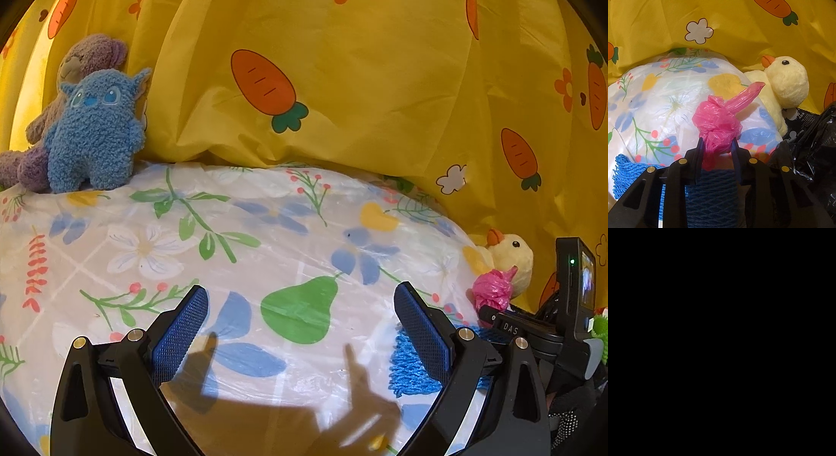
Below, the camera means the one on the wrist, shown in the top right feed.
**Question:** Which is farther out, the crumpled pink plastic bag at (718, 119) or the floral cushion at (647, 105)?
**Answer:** the floral cushion

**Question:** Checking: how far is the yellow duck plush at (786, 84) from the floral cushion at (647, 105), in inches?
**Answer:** 11.2 inches

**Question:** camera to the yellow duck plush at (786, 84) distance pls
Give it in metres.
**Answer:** 0.202 metres

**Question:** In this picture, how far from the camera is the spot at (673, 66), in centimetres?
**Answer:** 23.2 centimetres

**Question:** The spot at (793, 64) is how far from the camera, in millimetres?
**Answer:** 196 millimetres

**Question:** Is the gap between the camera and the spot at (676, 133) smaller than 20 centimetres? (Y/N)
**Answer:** Y

